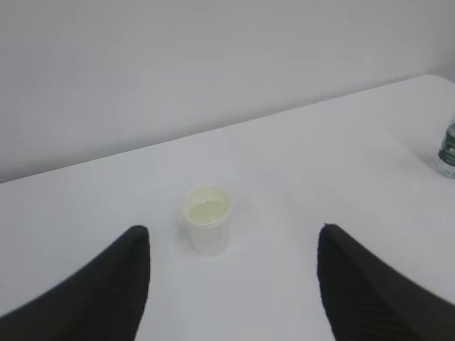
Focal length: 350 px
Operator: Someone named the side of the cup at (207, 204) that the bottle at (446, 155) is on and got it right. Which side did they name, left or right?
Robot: right
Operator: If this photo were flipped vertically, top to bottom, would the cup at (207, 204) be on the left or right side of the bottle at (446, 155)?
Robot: left
